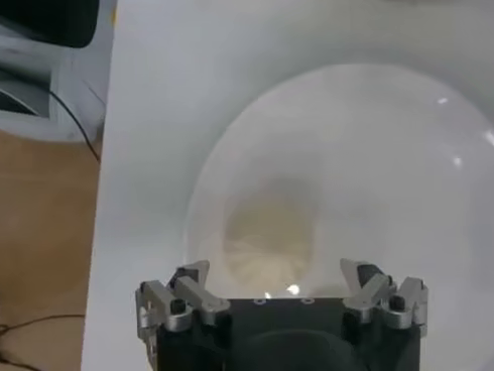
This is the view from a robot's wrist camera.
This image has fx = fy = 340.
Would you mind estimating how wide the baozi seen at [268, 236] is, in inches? ~3.1 inches
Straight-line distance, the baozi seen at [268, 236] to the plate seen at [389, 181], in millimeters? ~122 millimeters
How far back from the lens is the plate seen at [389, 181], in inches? ~12.1 inches
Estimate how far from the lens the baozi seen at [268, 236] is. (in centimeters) ~29.0 centimeters
